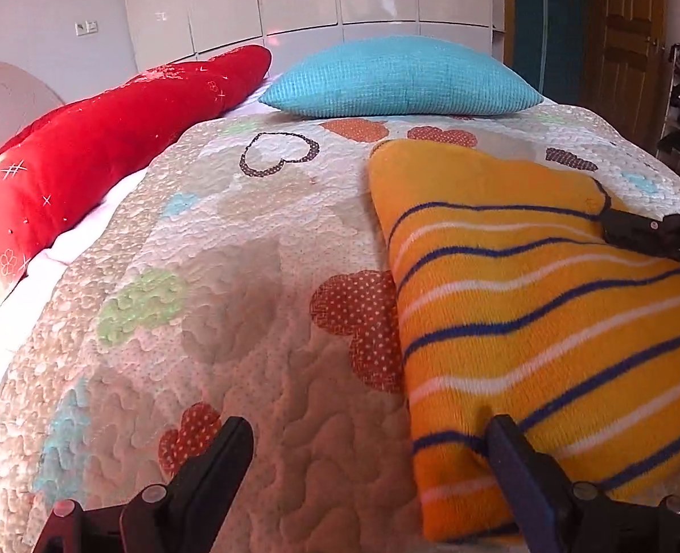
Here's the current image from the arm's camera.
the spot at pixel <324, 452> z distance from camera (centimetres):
14
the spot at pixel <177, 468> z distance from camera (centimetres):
14
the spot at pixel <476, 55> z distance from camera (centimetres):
46
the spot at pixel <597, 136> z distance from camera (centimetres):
44
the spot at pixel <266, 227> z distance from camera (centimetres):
30
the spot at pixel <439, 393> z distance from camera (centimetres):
12
